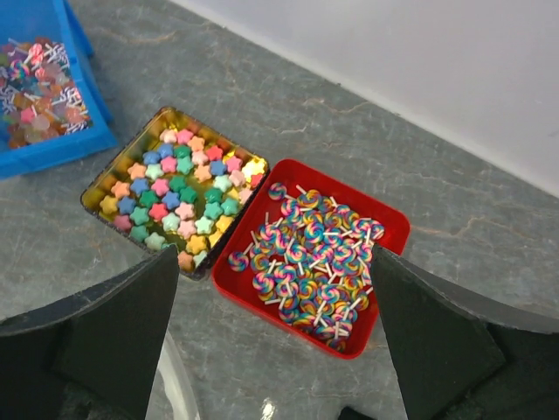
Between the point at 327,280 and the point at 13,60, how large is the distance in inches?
21.60

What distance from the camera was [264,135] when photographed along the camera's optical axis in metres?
0.508

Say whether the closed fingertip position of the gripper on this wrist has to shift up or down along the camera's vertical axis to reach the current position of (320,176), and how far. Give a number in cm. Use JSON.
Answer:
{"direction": "up", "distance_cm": 6.4}

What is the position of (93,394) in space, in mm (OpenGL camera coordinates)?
(-45, -44, -81)

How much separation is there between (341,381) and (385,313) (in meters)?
0.308

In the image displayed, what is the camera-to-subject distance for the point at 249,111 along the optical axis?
521 millimetres

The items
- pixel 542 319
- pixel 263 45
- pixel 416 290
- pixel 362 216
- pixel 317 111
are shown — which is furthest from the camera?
pixel 263 45

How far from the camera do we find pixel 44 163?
0.433 meters

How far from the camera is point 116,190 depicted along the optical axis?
43.8cm

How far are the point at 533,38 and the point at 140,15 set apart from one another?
575 millimetres

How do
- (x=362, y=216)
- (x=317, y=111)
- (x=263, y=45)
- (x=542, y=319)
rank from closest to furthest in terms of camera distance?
1. (x=542, y=319)
2. (x=362, y=216)
3. (x=317, y=111)
4. (x=263, y=45)

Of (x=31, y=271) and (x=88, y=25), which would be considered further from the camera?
(x=88, y=25)

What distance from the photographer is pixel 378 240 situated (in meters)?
0.453

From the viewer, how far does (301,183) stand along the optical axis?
0.466 metres

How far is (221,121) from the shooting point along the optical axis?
1.677 feet

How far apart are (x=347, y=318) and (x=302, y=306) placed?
0.053 m

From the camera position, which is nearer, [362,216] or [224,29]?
[362,216]

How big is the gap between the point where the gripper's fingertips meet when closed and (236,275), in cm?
28.4

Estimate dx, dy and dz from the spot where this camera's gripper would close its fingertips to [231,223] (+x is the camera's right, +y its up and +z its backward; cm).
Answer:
(-5.1, 0.6, -24.5)

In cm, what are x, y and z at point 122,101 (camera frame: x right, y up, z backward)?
(-23.5, 16.5, -51.2)

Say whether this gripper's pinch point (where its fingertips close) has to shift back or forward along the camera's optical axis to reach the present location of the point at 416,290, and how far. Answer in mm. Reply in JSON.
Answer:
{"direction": "back", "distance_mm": 48}

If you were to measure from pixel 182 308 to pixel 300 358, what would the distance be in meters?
0.152

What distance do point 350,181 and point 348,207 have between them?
48mm

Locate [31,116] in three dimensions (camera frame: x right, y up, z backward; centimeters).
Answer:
(-33.9, 12.9, -46.2)

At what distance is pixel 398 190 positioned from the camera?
0.490m

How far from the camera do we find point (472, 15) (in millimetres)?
385
